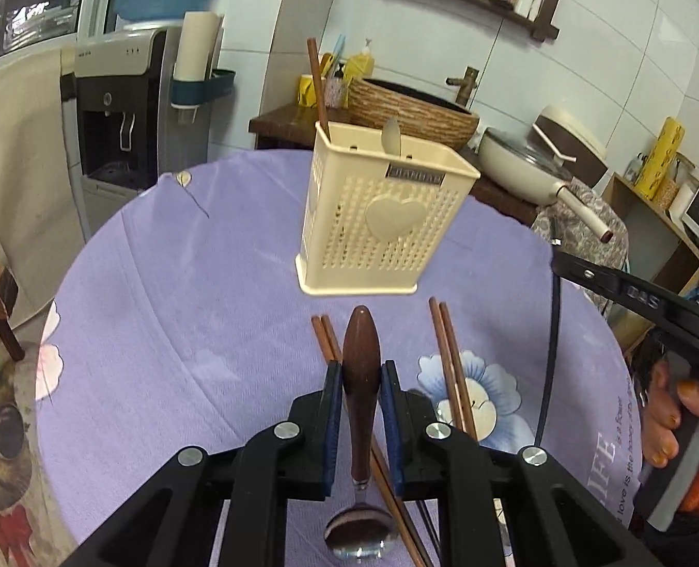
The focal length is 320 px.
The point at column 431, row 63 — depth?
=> ~91 centimetres
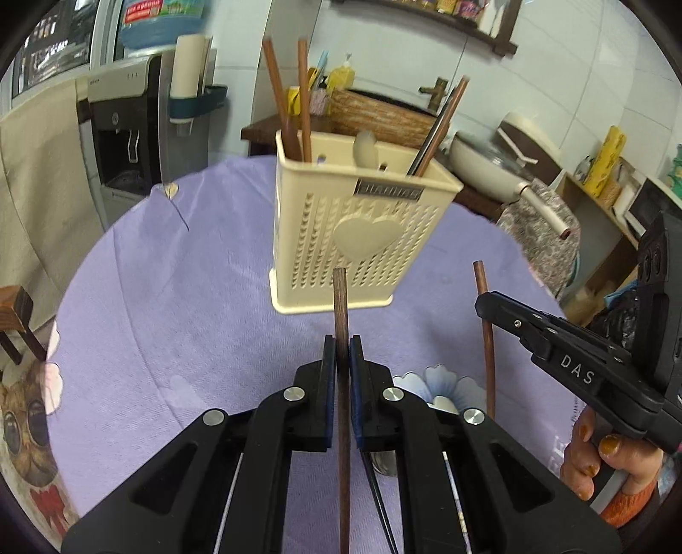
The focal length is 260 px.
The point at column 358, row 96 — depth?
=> ~58 centimetres
